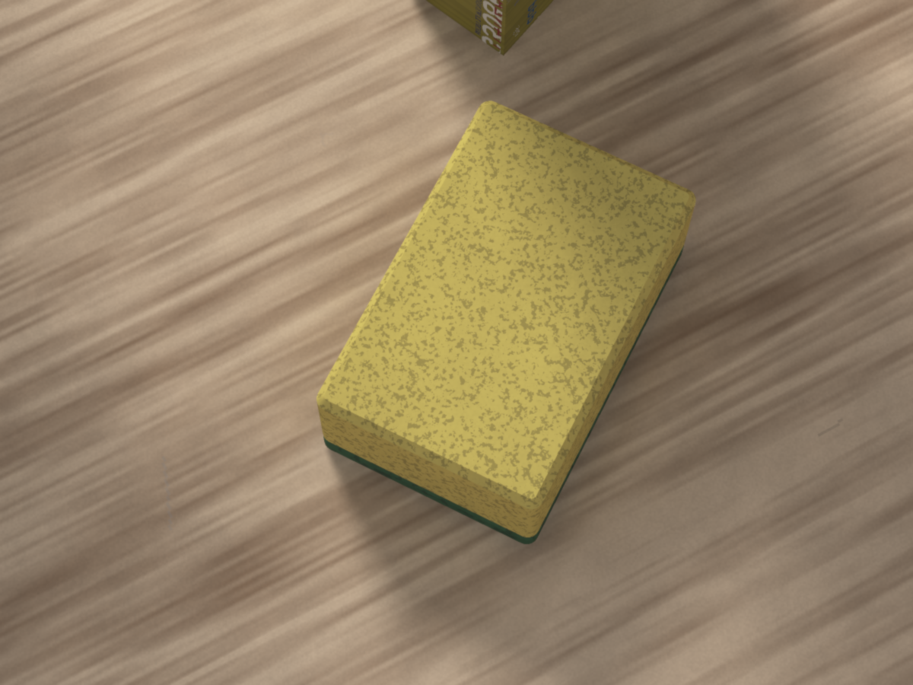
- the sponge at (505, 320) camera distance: 51.8 centimeters.
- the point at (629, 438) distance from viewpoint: 54.5 centimeters.
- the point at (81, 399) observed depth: 54.9 centimeters.
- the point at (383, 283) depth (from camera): 52.3 centimeters.
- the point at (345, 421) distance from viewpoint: 51.2 centimeters.
